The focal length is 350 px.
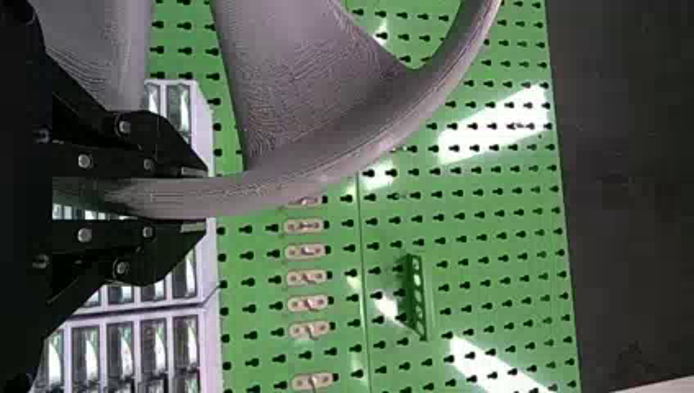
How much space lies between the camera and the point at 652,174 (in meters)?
0.943

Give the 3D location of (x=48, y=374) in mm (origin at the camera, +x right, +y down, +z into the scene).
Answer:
(-384, 223, 447)

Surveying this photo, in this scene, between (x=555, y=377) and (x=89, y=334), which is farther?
(x=555, y=377)

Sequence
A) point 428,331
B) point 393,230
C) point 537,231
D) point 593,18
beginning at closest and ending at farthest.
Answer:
1. point 428,331
2. point 393,230
3. point 537,231
4. point 593,18

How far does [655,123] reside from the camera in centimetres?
95.4

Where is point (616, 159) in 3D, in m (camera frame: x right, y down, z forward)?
(0.706, -0.106, 0.924)

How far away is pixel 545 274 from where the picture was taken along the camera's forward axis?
0.782 metres

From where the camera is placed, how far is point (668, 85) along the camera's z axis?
0.968 meters

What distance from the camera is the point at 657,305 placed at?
2.995ft

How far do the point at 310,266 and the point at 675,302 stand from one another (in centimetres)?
97.6

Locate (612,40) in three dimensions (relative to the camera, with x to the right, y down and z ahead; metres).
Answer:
(0.707, -0.428, 0.935)

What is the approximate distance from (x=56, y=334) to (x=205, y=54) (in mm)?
509

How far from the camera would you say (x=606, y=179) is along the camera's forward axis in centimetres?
91.5

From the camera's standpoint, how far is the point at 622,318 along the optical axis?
0.890 meters

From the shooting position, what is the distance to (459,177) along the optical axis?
2.473 ft

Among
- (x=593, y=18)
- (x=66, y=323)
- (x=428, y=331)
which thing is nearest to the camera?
(x=66, y=323)

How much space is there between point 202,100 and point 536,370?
85.5cm

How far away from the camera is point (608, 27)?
0.933 metres

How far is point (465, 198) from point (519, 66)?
13.39 inches

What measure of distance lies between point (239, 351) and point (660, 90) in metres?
1.244

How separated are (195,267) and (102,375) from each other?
0.177m

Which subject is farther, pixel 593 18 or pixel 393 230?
pixel 593 18

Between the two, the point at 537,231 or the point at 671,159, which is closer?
the point at 537,231
